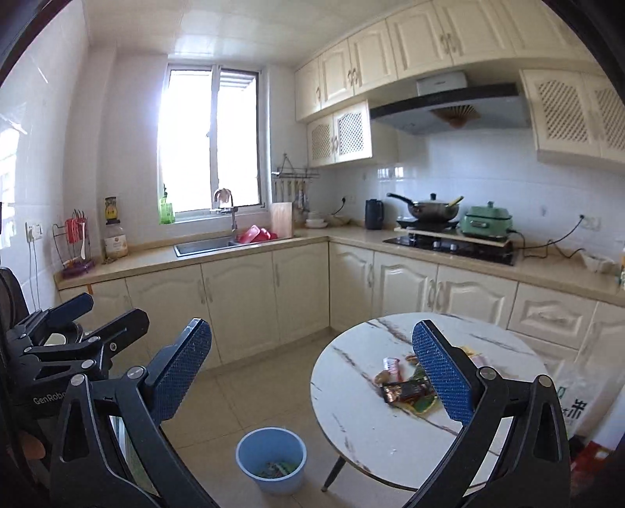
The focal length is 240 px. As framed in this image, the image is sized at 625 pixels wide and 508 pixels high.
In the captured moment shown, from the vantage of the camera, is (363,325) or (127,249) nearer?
(363,325)

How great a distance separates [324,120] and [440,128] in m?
0.978

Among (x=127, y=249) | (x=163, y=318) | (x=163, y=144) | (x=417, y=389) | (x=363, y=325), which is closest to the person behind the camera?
(x=417, y=389)

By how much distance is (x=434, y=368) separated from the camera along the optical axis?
81mm

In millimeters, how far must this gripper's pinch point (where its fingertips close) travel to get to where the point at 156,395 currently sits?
89

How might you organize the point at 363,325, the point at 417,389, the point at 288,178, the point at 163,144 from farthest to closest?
the point at 288,178 → the point at 163,144 → the point at 363,325 → the point at 417,389

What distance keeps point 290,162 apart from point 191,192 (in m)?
0.874

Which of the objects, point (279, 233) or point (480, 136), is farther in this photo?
point (279, 233)

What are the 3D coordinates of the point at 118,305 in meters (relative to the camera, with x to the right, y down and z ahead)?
(-0.954, 0.265, 0.907)

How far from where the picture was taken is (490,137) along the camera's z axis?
1.052 m

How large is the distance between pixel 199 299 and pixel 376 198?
1541 mm

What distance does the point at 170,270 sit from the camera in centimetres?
106.0

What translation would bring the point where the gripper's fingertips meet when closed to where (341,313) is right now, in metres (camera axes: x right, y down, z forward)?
(0.221, 0.395, 1.518)

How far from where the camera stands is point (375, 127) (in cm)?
150.6

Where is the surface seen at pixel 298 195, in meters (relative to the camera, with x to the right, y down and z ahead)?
(-0.103, -0.495, 2.084)

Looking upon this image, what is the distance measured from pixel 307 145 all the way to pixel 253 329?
162.1cm

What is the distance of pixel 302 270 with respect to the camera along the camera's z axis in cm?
154.3

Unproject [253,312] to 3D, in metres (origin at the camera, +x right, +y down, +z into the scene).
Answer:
(-0.338, 0.356, 1.386)

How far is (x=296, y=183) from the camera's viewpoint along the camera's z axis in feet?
6.747

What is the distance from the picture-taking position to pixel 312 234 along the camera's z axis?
5.570 ft

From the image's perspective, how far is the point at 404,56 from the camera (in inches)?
38.14

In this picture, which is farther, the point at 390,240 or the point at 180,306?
the point at 390,240

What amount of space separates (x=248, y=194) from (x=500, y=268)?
6.047 feet

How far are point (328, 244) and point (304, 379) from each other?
34.93 inches

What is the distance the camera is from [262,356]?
1491mm

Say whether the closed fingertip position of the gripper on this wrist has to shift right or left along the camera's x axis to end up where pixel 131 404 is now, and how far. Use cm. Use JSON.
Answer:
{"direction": "left", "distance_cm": 5.3}

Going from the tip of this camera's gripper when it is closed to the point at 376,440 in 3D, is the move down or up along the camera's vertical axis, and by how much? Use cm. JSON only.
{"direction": "down", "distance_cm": 25.1}
